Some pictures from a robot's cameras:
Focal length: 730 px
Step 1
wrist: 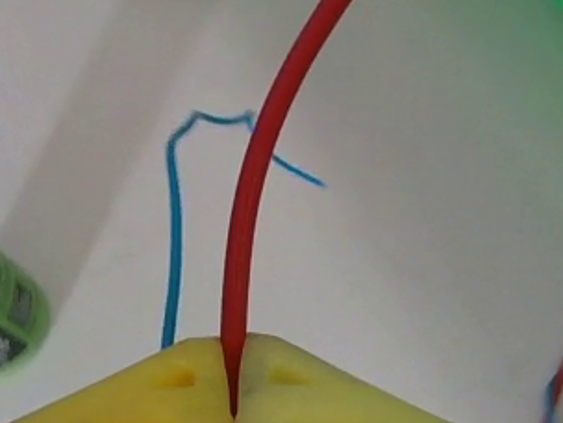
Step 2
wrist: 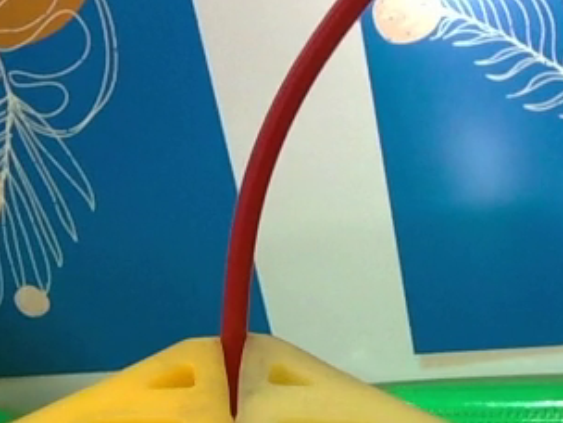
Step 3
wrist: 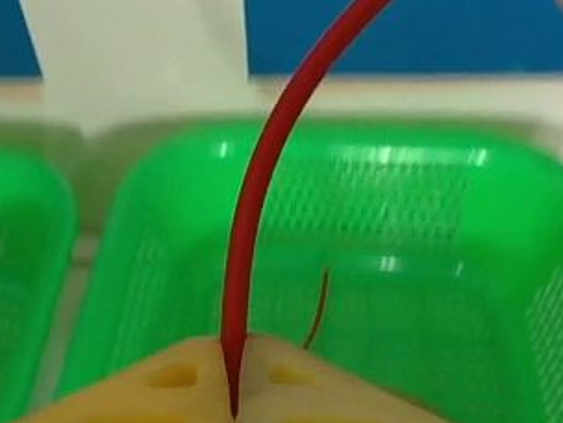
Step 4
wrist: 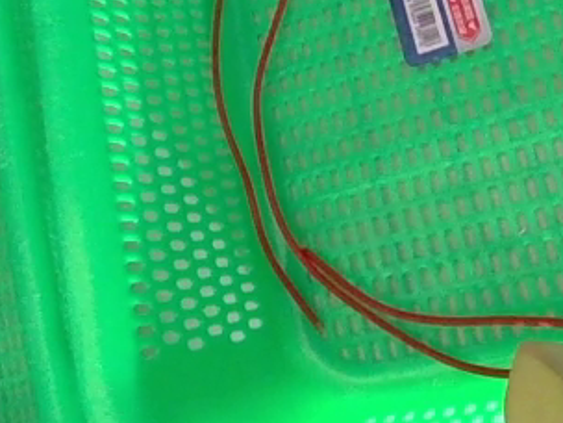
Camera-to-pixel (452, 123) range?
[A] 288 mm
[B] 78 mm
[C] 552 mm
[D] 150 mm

A

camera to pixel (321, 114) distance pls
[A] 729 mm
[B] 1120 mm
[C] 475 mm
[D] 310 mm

D

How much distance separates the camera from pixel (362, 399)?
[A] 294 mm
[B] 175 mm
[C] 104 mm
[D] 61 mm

A

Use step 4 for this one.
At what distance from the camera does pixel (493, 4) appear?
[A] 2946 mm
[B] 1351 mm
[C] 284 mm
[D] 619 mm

C

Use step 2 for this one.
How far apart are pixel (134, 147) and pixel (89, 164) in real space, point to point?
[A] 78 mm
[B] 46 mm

B

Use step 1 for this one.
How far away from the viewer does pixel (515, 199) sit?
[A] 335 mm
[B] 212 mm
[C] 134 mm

A

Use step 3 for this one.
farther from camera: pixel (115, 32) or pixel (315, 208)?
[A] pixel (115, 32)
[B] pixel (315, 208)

B

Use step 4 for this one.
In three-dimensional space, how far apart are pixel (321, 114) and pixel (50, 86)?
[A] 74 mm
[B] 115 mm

B

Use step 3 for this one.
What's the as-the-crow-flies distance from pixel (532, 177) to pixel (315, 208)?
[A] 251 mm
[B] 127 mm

B

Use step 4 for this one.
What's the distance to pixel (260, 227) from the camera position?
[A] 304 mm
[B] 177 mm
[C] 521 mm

A

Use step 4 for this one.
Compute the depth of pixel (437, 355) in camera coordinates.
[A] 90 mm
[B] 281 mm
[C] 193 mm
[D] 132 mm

B

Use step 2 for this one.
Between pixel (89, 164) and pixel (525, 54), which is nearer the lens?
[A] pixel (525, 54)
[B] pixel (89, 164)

A

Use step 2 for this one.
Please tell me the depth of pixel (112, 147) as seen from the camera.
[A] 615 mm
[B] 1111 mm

A

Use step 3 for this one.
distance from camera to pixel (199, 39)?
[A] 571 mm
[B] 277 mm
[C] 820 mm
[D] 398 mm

D

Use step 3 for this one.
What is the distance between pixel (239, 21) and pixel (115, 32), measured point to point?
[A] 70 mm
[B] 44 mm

A

